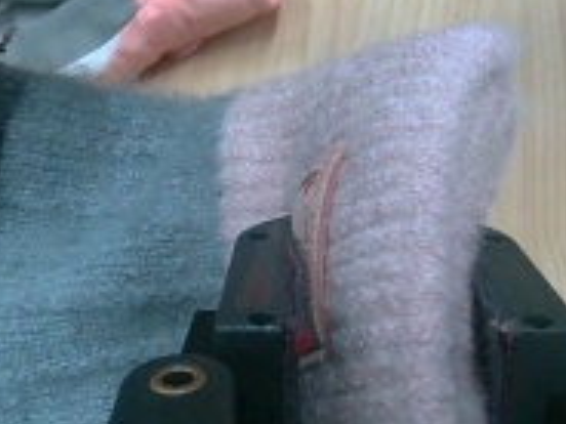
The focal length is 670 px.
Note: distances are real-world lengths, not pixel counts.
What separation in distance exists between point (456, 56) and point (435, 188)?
0.025m

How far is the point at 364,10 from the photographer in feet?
1.064

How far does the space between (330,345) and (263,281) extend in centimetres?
1.3

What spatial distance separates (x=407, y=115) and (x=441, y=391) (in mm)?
42

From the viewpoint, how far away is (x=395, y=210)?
0.303ft

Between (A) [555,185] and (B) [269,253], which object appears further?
(A) [555,185]

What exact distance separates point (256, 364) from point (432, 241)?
0.030 metres

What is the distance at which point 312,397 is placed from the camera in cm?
8.9

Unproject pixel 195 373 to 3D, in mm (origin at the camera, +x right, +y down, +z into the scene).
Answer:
(-10, 18, 73)

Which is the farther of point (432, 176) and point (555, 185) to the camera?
point (555, 185)

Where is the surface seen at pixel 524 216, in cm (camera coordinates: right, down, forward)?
(9.3, 0.2, 25.4)

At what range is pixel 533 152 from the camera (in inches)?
10.41

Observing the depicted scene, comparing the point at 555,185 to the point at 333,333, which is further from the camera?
the point at 555,185

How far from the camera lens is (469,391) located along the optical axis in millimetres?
81

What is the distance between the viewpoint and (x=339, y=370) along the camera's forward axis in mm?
88

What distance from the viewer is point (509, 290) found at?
3.31 inches

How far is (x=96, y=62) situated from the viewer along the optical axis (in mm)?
336

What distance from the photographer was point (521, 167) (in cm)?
26.3

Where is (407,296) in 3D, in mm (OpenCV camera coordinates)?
(16, 11, 86)

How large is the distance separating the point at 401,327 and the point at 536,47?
23.4 cm

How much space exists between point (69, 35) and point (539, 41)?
0.726 ft
